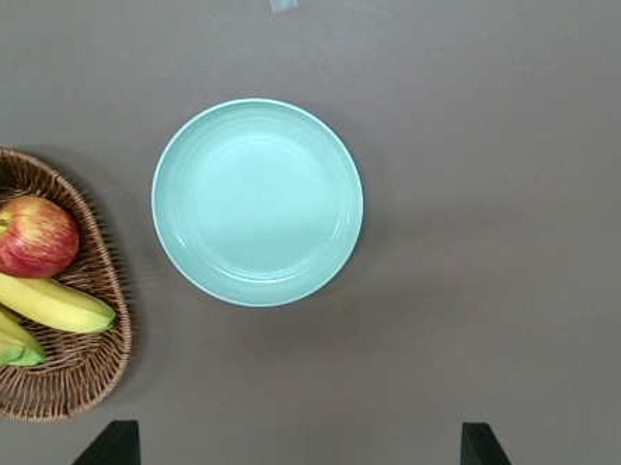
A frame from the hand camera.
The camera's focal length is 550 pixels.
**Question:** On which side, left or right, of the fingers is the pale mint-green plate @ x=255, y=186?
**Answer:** Confirmed: left.

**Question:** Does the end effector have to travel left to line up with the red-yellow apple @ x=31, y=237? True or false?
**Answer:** true

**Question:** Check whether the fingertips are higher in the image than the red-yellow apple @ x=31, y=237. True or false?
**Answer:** False.

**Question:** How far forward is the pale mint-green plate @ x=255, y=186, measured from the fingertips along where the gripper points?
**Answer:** Around 37 centimetres to go.

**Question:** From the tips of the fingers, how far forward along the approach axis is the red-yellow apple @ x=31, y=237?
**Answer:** 30 centimetres from the fingertips.

